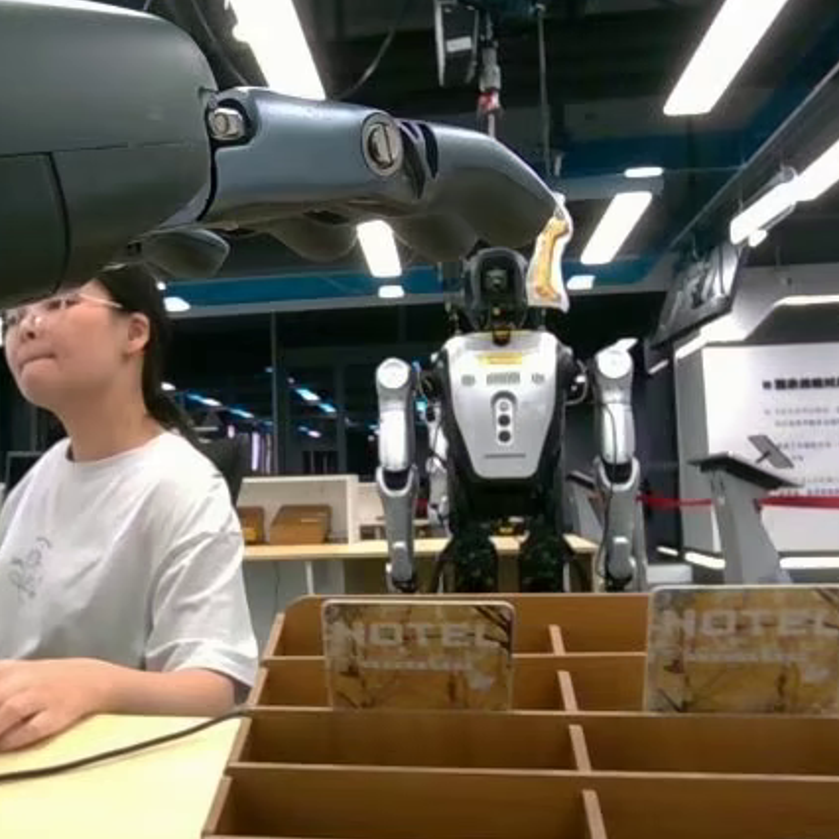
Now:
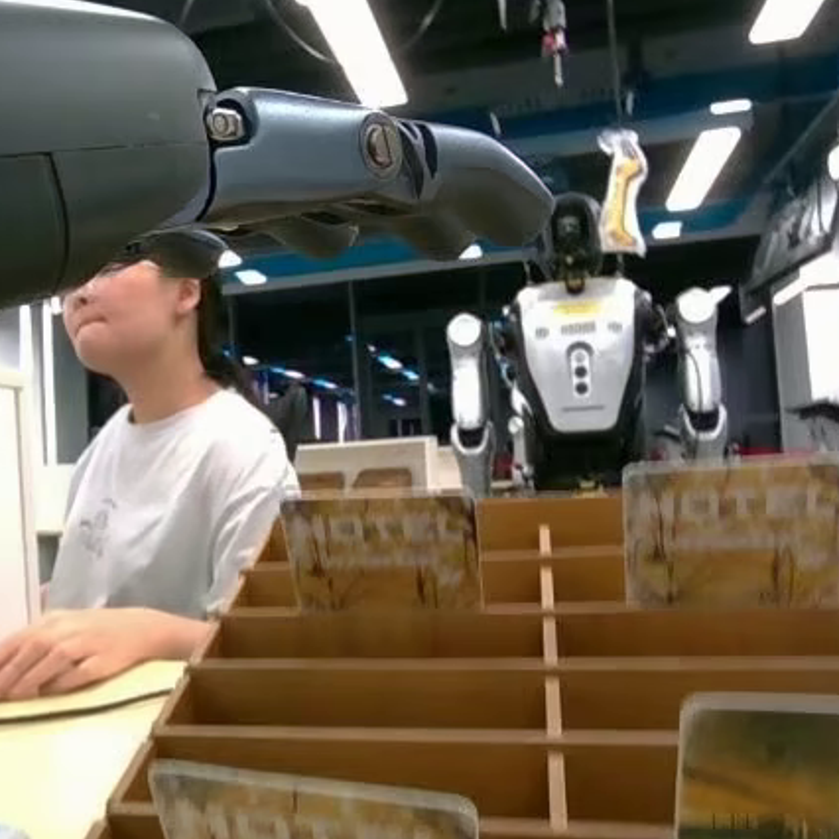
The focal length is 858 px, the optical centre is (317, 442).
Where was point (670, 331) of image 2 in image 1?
[589, 385]
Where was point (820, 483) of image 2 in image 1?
[827, 607]
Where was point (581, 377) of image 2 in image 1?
[505, 425]
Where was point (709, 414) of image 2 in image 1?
[623, 466]
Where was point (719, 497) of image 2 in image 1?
[736, 616]
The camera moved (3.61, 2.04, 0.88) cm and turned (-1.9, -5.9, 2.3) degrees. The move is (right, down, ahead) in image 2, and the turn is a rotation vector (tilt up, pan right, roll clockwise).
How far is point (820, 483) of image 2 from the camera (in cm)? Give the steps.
In image 1: (827, 607)
Lens distortion: small
Corrected for the turn = (827, 607) rotated by (1.9, 5.9, -2.3) degrees = (958, 565)
Disparity in x = 958 - 820 = 138 px
Pixels from centre = 958 - 317 = 641 px
Depth = (focal length * move right - pixels from centre * move ahead) / disparity = (858 * 3.61 - 641 * 0.88) / 138 = (3097.38 - 564.08) / 138 = 2533.3 / 138 = 18.4 cm
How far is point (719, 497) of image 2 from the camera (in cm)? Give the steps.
In image 1: (736, 616)
Lens distortion: small
Corrected for the turn = (736, 616) rotated by (1.9, 5.9, -2.3) degrees = (855, 576)
Disparity in x = 855 - 719 = 136 px
Pixels from centre = 855 - 317 = 538 px
Depth = (focal length * move right - pixels from centre * move ahead) / disparity = (858 * 3.61 - 538 * 0.88) / 136 = (3097.38 - 473.44) / 136 = 2623.94 / 136 = 19.3 cm
